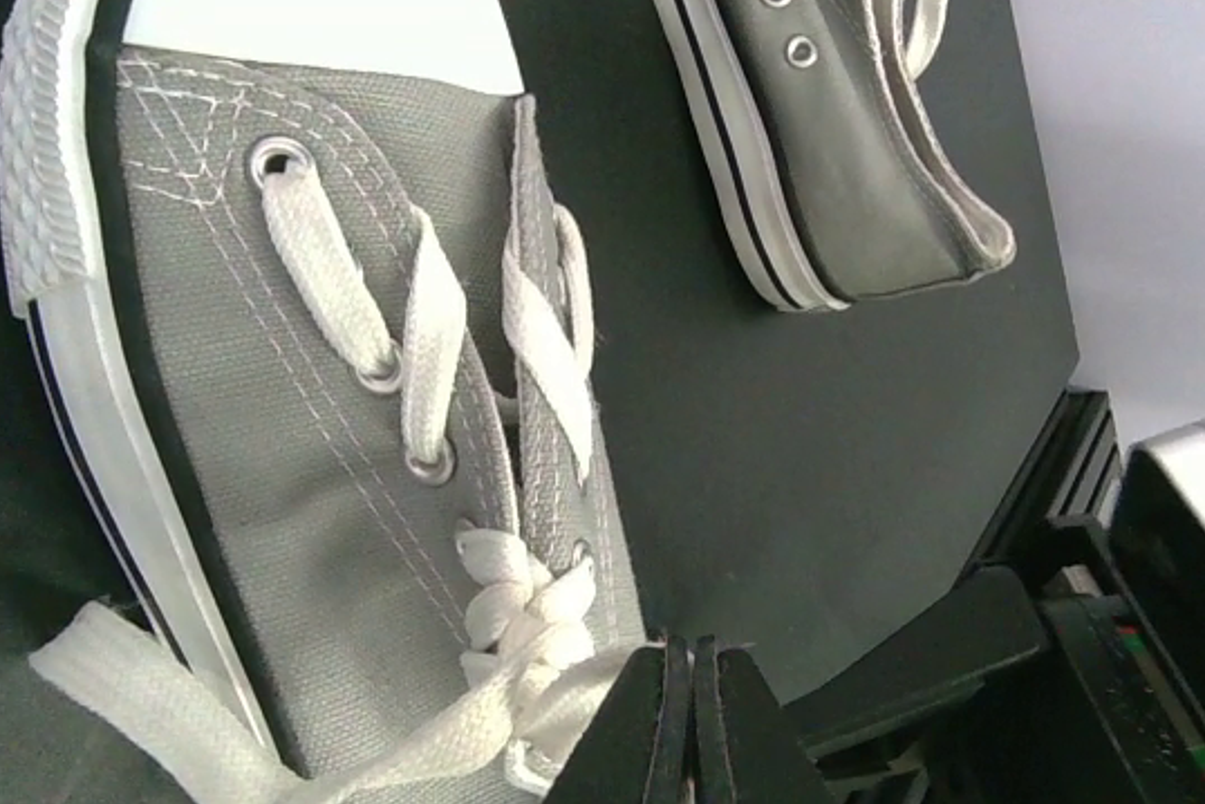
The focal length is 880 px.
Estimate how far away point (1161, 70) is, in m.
0.540
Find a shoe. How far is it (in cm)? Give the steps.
Position in the image: (290, 242)
Edge pixels: (50, 397), (591, 356)
Size in pixels = √((591 − 50)² + (397 − 356)²) = 543 px
Physical size ≈ 8.0 cm
Depth = focal length × physical size / size in pixels = 880 × 8.0 / 543 = 13.0 cm
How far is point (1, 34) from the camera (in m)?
0.135
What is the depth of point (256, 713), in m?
0.131
